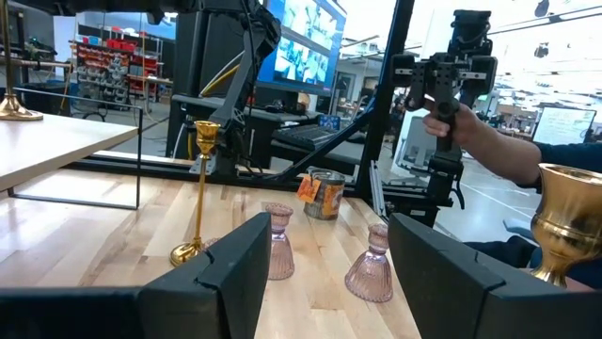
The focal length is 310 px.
So how far away from us is point <55, 269> in this picture, in cm?

30.6cm.

So how far away from us is point <249, 282> in this picture, in cm?

7.8cm.

So how far away from us is point <386, 115> in this picture, in cm?

72.8cm.

